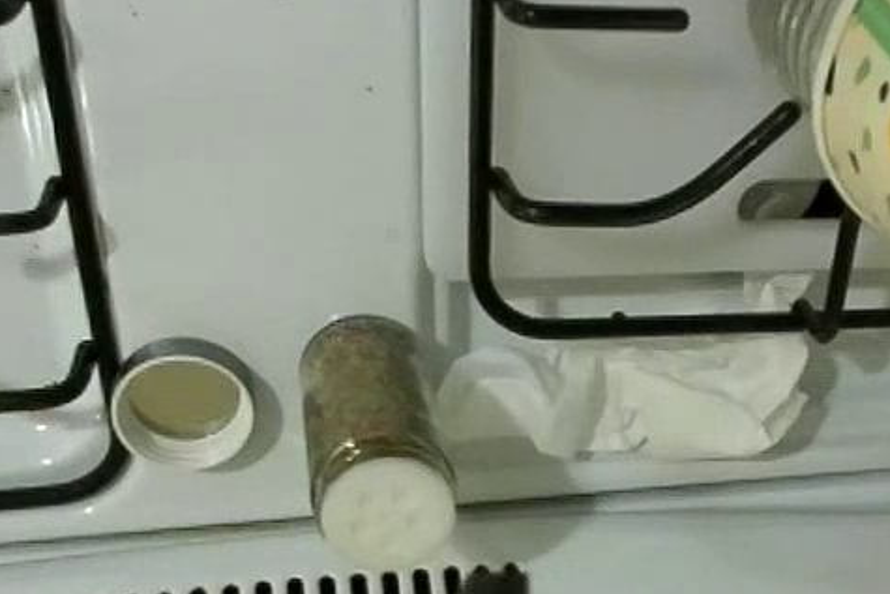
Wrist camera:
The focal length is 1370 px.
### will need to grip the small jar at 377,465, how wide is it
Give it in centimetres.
3.8 centimetres

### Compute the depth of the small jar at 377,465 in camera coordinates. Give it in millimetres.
393 millimetres

